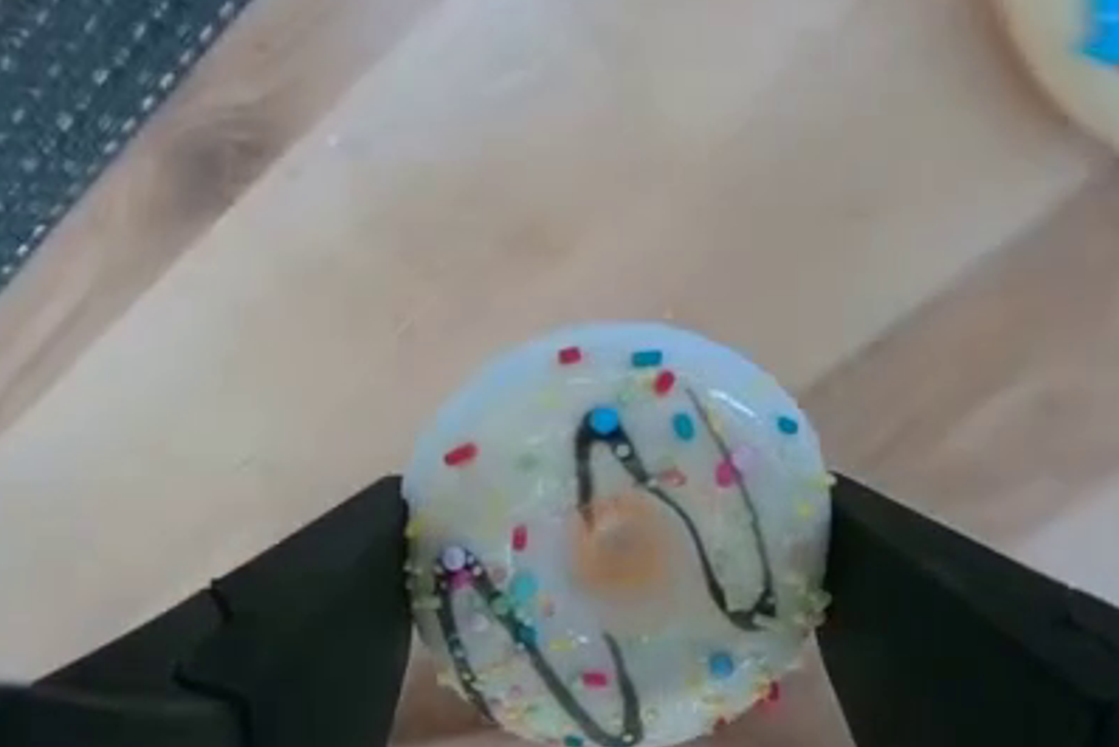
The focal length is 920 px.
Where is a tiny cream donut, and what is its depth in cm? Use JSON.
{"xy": [618, 483], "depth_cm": 9.2}
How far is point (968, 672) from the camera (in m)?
0.072
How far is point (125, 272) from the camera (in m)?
0.164
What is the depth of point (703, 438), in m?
0.091
